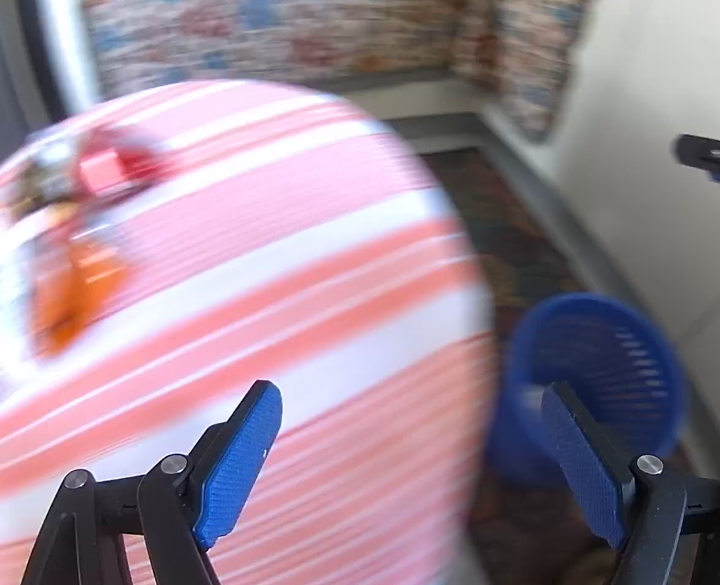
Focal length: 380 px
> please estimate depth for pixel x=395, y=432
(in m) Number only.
0.163
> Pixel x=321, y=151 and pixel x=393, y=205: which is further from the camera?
pixel x=321, y=151
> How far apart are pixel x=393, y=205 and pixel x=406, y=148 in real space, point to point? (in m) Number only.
0.918
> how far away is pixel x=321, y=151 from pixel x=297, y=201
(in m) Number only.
0.064
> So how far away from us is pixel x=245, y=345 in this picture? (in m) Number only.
0.191
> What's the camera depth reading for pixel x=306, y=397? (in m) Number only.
0.174
